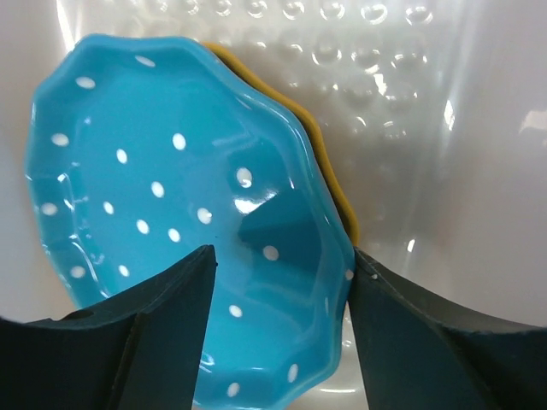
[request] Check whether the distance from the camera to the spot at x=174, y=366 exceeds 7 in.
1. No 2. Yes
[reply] 1
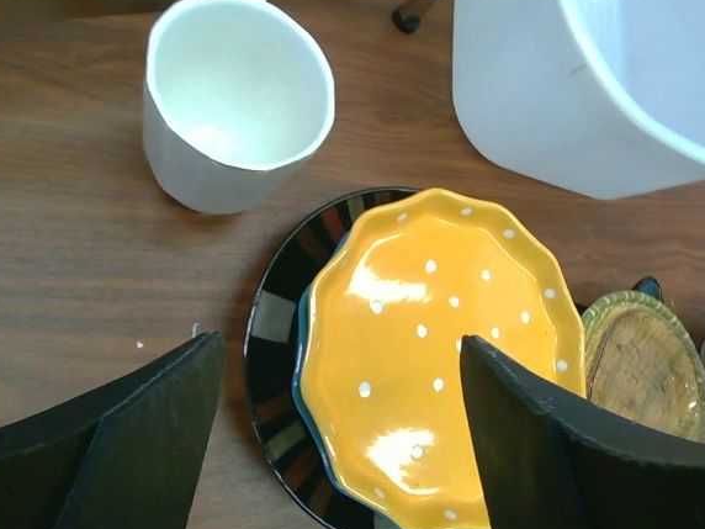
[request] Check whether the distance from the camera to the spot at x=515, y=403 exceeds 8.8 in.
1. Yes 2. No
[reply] 2
